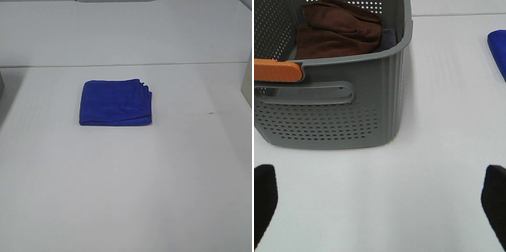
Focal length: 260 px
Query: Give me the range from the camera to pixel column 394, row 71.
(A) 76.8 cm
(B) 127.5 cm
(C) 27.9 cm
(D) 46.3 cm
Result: (C)
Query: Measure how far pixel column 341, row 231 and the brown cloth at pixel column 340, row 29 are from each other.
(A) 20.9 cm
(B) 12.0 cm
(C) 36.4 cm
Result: (C)
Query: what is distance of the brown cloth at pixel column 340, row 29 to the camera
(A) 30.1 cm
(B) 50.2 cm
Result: (B)
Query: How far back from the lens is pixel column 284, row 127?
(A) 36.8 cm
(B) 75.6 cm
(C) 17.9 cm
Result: (A)
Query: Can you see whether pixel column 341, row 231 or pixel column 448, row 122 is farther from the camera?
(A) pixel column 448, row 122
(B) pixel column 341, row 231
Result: (A)
